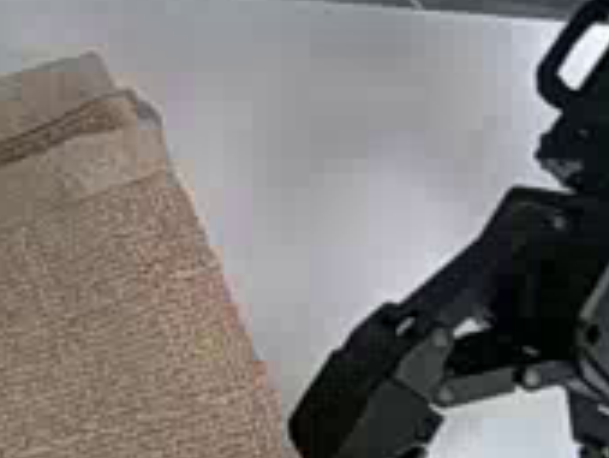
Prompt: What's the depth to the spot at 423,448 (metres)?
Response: 0.217 metres

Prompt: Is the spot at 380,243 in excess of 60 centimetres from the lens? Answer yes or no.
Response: no

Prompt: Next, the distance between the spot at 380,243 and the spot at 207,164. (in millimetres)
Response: 89 millimetres

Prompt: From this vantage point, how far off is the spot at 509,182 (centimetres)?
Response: 39.0 centimetres

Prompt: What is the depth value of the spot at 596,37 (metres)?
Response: 0.440 metres

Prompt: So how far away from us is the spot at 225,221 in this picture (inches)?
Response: 11.4 inches

